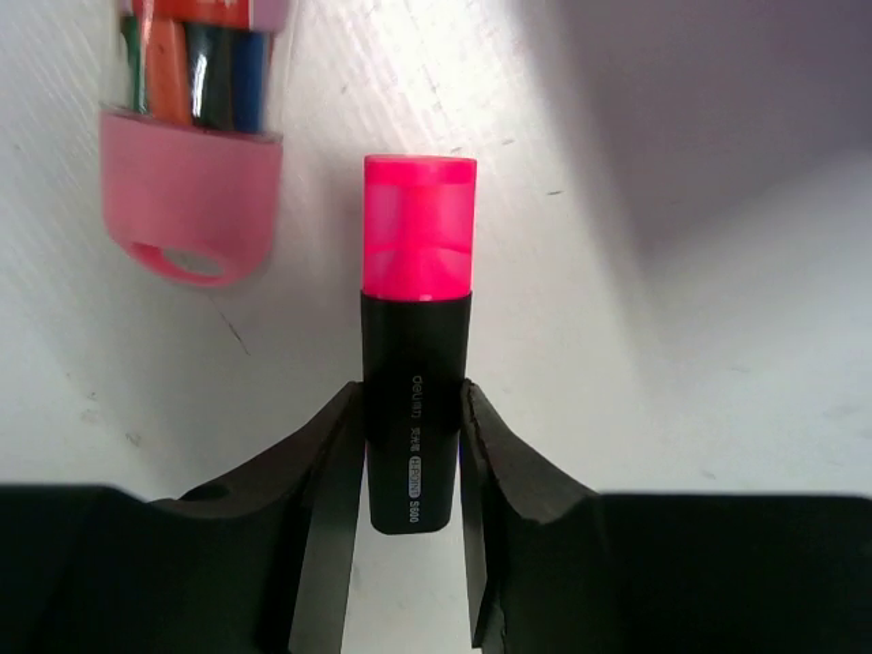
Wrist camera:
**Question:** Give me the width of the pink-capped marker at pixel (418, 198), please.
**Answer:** Approximately 26 millimetres.

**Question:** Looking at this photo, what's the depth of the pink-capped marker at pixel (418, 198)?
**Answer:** Approximately 117 millimetres.

